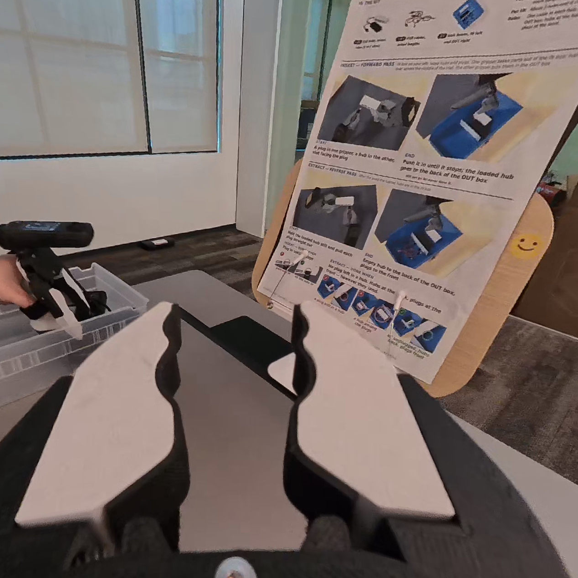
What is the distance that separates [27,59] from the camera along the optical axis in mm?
2302

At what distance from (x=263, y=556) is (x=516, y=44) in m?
0.487

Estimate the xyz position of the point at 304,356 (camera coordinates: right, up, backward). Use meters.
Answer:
(0.003, -0.019, -0.099)

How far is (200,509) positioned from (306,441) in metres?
0.392

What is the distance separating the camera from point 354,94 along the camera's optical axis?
0.508 meters

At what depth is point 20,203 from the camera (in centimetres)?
240.9

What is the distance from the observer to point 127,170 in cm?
293.0

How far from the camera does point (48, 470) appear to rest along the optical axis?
60 mm

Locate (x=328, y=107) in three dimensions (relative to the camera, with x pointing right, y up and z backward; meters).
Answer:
(0.044, 0.236, -0.529)

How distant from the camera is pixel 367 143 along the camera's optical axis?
1.620 feet

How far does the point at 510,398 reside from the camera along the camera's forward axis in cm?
182.3

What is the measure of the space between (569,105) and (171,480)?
0.442 meters

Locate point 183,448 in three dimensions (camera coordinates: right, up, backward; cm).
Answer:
(-2.2, -3.4, -7.1)

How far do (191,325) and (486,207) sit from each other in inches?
21.16

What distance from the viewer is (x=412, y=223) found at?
0.453 metres

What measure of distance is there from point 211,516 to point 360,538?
1.280 ft

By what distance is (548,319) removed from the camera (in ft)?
8.279

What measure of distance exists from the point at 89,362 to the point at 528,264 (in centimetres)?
41.0
